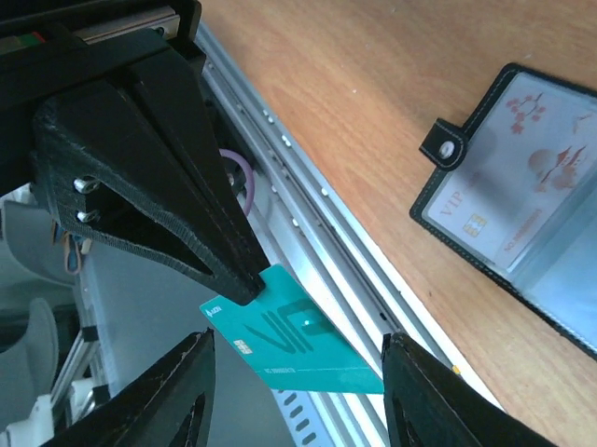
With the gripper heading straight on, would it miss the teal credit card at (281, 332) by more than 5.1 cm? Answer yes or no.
No

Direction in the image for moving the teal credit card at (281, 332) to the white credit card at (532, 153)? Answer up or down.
Up

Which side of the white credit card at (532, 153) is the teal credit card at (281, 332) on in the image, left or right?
Left

